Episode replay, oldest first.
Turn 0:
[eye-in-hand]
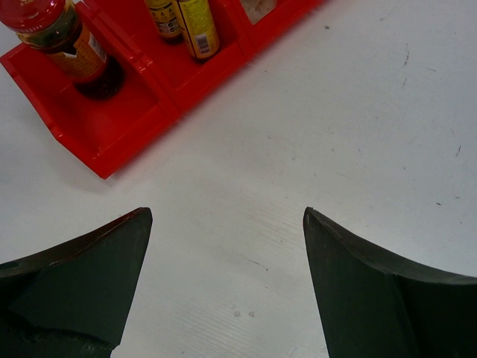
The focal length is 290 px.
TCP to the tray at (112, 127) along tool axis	217 millimetres
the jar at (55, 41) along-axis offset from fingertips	218 millimetres
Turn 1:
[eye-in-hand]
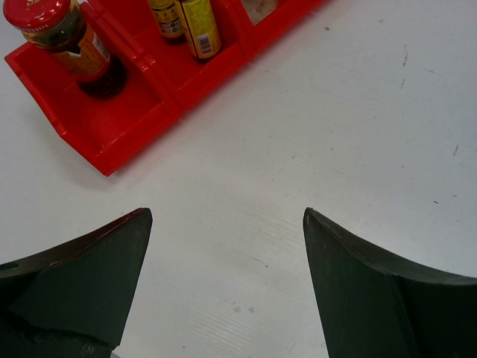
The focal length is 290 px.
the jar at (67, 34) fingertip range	287 millimetres
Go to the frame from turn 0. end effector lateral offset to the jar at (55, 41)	left by 183 millimetres
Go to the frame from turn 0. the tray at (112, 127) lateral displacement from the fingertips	left by 162 millimetres
